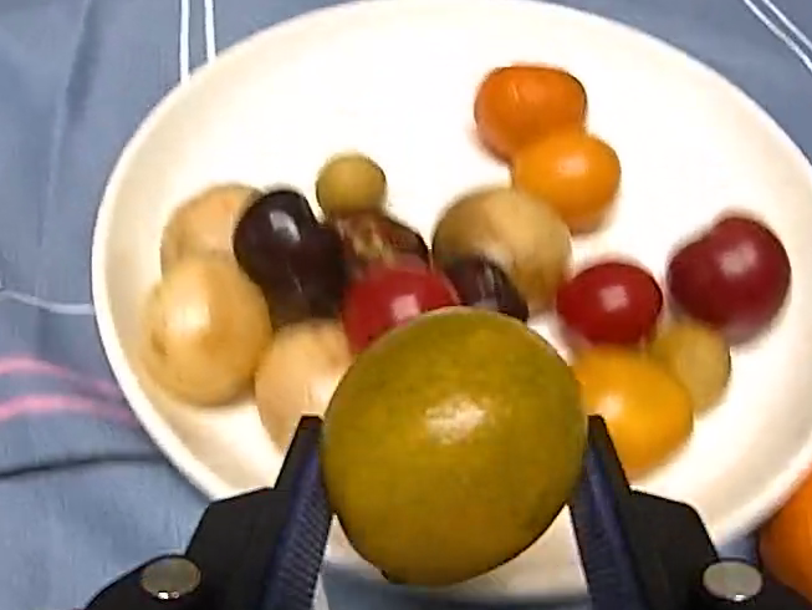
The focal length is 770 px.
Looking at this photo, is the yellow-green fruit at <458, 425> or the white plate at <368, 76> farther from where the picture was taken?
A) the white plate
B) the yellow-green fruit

A

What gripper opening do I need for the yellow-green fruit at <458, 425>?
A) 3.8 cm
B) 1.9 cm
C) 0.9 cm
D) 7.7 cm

A

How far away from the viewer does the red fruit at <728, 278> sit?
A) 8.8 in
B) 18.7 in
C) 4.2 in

A

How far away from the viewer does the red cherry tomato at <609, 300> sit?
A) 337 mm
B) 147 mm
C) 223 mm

C

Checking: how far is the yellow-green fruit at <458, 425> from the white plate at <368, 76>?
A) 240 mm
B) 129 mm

A

